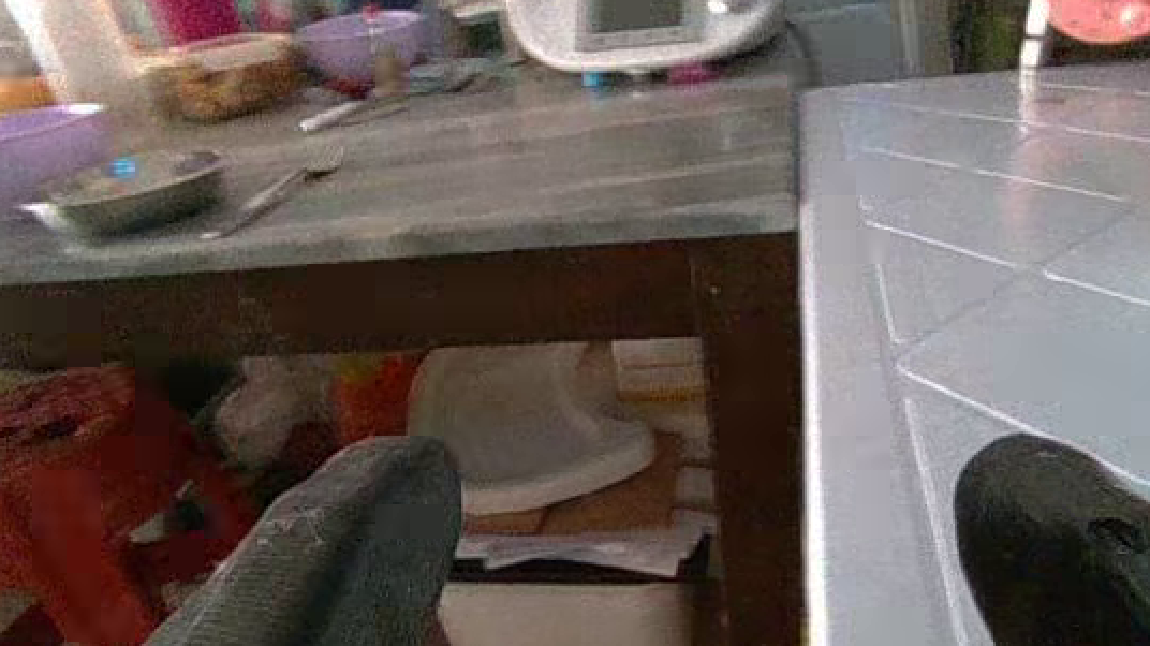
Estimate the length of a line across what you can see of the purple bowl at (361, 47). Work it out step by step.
Physical size: about 12.1 cm
Edge pixels: (306, 52), (422, 43)
Apparent size = sqrt((422 - 306)^2 + (52 - 43)^2) = 116 px
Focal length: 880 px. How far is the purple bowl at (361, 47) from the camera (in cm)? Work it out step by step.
Depth = focal length * physical size / apparent size = 880 * 12.1 / 116 = 91.8 cm
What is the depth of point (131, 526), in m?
0.867
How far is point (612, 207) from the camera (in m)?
0.502
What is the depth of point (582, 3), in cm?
80.8
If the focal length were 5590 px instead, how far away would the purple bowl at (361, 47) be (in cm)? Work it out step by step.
Depth = focal length * physical size / apparent size = 5590 * 12.1 / 116 = 583.1 cm
